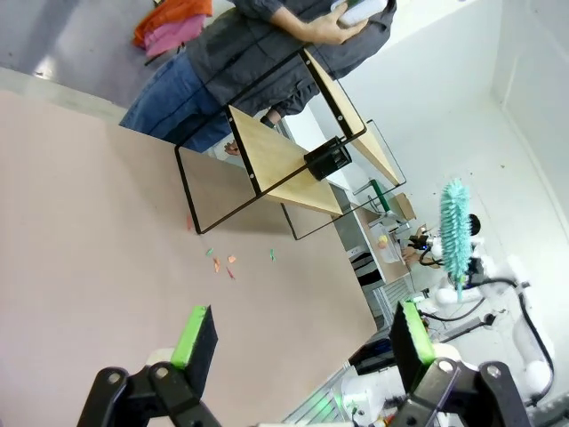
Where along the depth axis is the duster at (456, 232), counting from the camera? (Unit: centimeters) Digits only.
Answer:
75.9
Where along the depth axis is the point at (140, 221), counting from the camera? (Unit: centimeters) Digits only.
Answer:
51.4
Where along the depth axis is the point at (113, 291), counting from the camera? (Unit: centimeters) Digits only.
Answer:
40.6
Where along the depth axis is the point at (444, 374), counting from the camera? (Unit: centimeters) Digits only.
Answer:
8.6
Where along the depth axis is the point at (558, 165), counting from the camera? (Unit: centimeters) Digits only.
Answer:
185.5
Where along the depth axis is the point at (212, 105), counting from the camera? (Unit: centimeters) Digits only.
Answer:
81.9
